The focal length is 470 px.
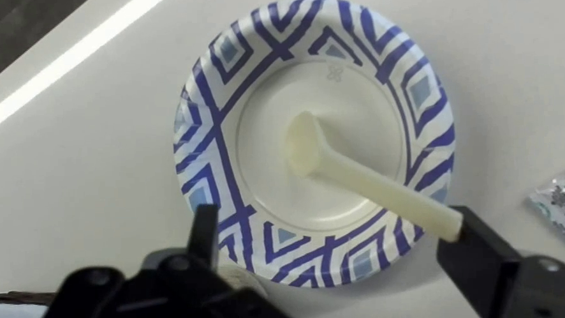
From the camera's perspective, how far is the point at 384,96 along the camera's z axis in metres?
0.257

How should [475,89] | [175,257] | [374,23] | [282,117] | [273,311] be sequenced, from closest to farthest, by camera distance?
[273,311]
[175,257]
[374,23]
[475,89]
[282,117]

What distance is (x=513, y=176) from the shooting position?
0.797 feet

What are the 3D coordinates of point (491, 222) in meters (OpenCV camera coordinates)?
(0.106, 0.033, 0.248)

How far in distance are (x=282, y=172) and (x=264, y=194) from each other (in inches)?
0.67

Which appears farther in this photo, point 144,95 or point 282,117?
point 144,95

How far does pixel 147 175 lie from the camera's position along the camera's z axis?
12.60 inches

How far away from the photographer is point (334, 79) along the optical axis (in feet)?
0.874

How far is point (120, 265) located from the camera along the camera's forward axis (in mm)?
337

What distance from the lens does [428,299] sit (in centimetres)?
26.4

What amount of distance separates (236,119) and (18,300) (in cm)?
23.2

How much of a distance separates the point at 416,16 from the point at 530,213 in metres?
0.114

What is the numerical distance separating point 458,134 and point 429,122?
0.138 feet

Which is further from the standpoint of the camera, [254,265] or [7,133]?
[7,133]

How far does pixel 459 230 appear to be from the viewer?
0.157 m

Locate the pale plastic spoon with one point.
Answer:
(377, 184)

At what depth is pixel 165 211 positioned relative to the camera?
31.7cm

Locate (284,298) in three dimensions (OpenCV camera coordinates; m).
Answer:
(0.001, 0.088, 0.293)
